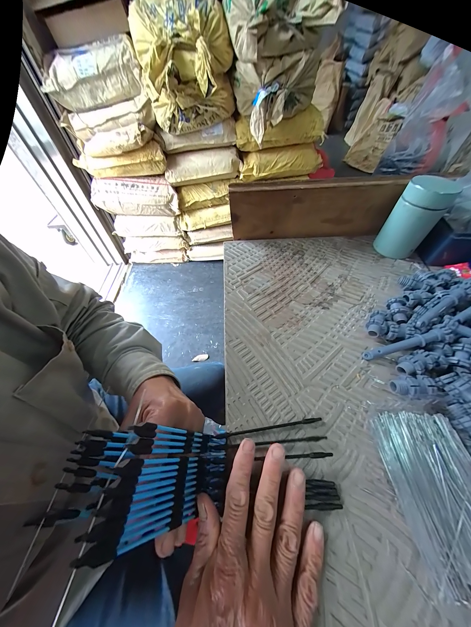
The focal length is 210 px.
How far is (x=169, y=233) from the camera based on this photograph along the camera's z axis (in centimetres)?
132.8

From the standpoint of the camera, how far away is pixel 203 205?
1.233 meters

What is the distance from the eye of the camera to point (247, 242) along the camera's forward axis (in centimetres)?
40.4

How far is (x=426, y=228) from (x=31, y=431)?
537 mm

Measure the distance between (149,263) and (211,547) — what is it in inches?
61.63

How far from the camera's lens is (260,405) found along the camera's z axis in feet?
0.757

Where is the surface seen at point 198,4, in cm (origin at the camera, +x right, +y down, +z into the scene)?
(-12.4, -104.9, 70.4)

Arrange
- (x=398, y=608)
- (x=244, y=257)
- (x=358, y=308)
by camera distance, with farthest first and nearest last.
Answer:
(x=244, y=257) → (x=358, y=308) → (x=398, y=608)

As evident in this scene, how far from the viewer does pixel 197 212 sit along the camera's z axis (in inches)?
49.25

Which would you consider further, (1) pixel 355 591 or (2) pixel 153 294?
(2) pixel 153 294

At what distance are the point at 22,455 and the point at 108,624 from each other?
0.288 m

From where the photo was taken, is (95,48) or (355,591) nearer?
(355,591)

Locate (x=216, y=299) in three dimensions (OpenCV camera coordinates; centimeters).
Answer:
(-11.9, -8.8, 130.3)

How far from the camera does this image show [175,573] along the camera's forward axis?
0.992ft

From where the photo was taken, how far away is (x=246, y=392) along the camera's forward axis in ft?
0.785

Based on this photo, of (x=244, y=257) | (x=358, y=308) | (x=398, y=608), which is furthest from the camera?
(x=244, y=257)

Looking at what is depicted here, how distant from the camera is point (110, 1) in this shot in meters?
0.770

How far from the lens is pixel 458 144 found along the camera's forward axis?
147.4cm

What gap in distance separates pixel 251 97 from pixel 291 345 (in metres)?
1.153

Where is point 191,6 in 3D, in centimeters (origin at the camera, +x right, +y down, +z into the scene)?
(-14.9, -103.9, 70.1)

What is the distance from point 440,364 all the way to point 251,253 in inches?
12.04

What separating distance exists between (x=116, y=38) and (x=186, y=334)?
4.109 ft

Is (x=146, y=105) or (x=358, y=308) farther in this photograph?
(x=146, y=105)
